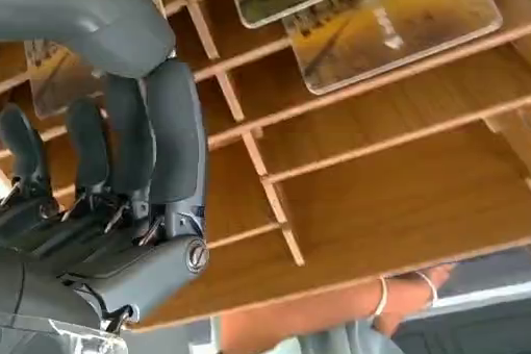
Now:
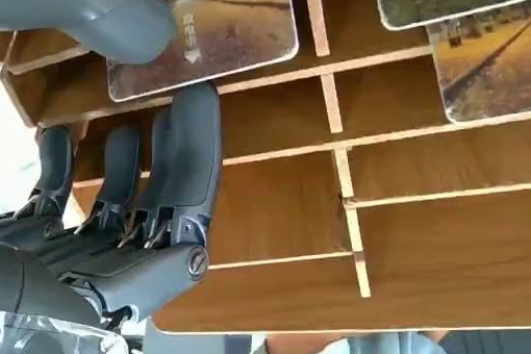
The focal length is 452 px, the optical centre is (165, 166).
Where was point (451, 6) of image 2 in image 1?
[287, 3]
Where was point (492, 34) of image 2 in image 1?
[330, 23]
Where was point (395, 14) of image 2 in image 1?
[249, 14]
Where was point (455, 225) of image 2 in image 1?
[353, 196]
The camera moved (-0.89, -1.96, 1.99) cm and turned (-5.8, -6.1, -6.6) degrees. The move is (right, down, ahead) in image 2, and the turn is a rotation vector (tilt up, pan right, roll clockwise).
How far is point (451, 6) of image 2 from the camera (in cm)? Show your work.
Match in image 1: (287, 3)
Lens distortion: small
Without the rotation = (287, 3) rotated by (5.8, 6.1, 6.6) degrees = (369, -39)
Disparity in x = 369 − 451 = -82 px
Pixels from centre = 369 − 165 = 204 px
Depth = (focal length × move right − pixels from centre × move ahead) / disparity = (452 × (-0.89) − 204 × 1.99) / (-82) = (-402.28 − 405.96) / (-82) = -808.24 / (-82) = 9.9 cm
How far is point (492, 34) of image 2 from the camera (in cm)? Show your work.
Match in image 1: (330, 23)
Lens distortion: too large to triangulate
Depth ≈ 11.2 cm
